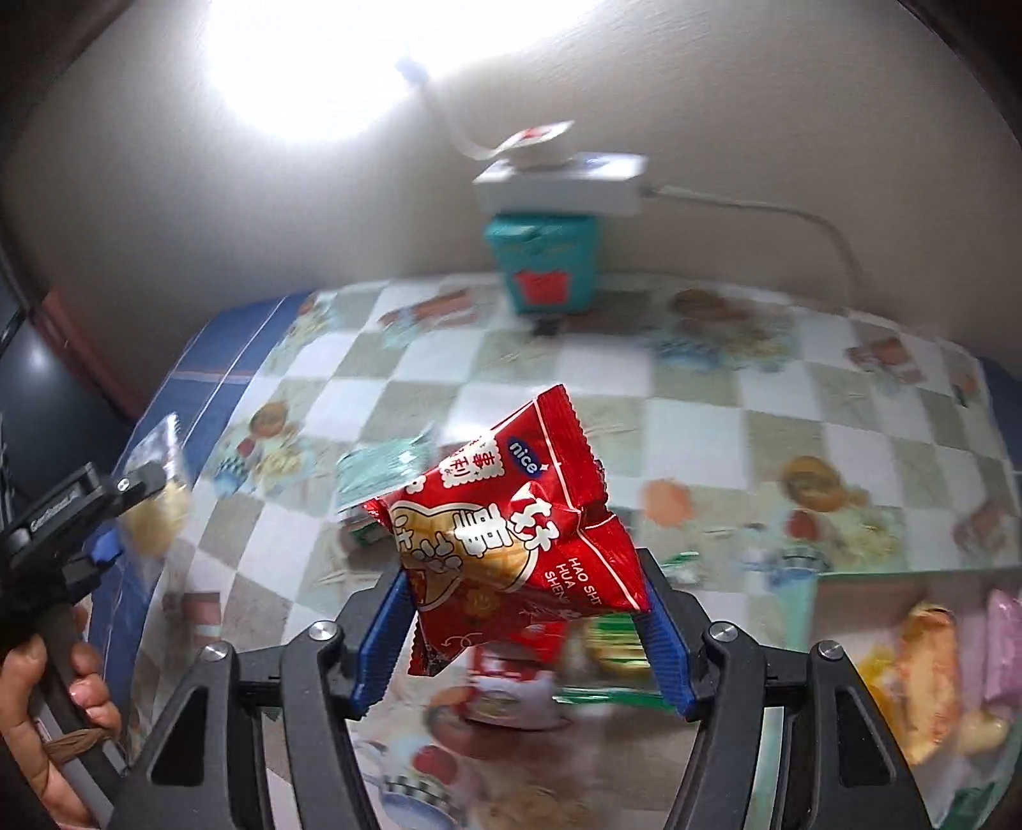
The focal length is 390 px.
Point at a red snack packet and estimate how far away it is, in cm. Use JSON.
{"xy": [509, 537], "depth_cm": 9.6}
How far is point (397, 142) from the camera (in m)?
0.254
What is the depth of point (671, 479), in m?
0.215
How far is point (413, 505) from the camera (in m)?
0.100
